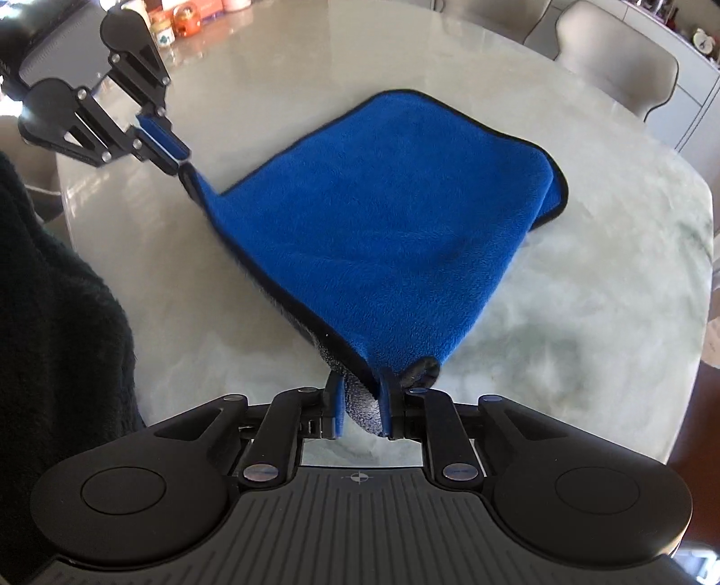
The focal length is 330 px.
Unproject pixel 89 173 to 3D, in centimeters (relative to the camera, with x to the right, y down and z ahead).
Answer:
(-40.1, -18.2, 34.6)

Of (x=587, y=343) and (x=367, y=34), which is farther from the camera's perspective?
(x=367, y=34)

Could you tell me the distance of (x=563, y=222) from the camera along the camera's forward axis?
12.10 inches

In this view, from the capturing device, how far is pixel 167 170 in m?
0.213

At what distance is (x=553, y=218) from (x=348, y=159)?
224 millimetres

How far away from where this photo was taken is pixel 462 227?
0.291 m

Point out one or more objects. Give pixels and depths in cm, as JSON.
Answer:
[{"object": "towel", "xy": [383, 216], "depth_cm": 29.9}]

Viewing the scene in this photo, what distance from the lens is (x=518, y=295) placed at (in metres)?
0.271

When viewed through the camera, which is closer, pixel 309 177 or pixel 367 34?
pixel 309 177

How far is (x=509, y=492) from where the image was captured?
48 millimetres

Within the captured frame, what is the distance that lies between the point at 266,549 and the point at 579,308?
1.033ft

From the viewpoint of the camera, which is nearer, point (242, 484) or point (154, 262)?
point (242, 484)

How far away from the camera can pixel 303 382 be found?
9.40 inches

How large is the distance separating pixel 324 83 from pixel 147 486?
0.497 metres

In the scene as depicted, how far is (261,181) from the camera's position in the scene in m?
0.319

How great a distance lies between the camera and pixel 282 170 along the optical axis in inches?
12.83

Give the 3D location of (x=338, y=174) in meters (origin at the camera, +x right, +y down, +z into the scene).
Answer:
(-0.025, -0.124, 0.323)

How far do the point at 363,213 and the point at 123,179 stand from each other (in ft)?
1.045
